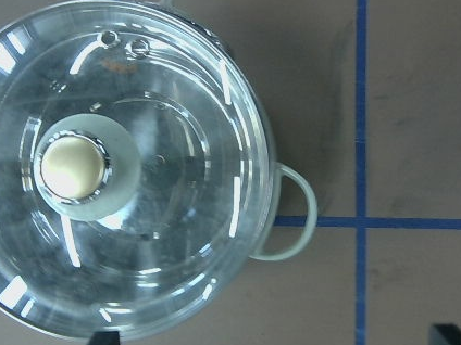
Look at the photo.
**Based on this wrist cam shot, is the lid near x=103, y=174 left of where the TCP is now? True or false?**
true

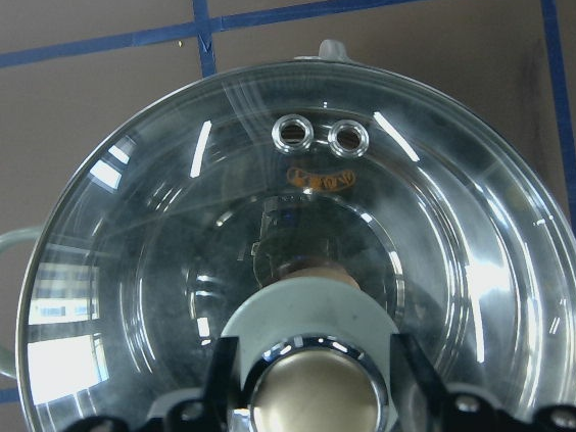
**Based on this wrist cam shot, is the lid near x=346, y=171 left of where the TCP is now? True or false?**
false

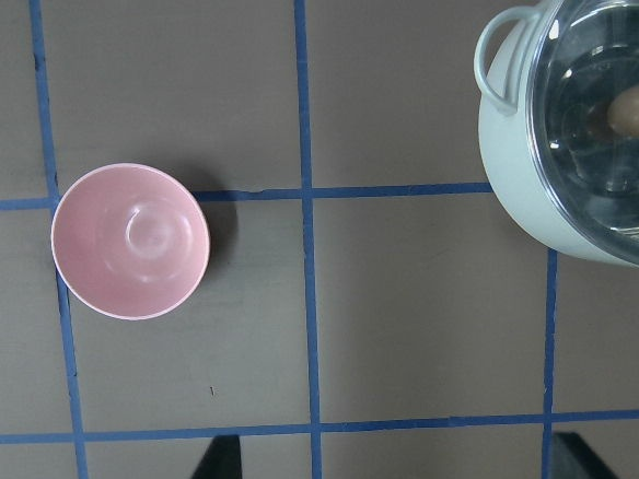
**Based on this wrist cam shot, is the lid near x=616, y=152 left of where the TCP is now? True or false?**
false

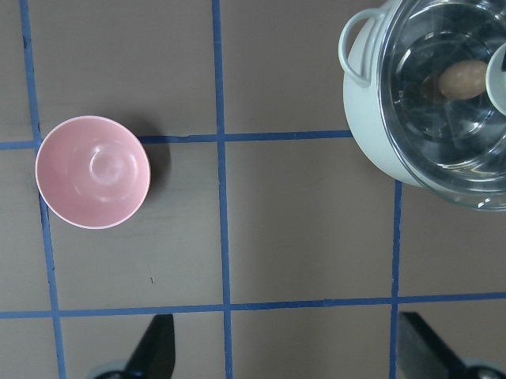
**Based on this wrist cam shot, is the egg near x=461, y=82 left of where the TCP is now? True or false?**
false

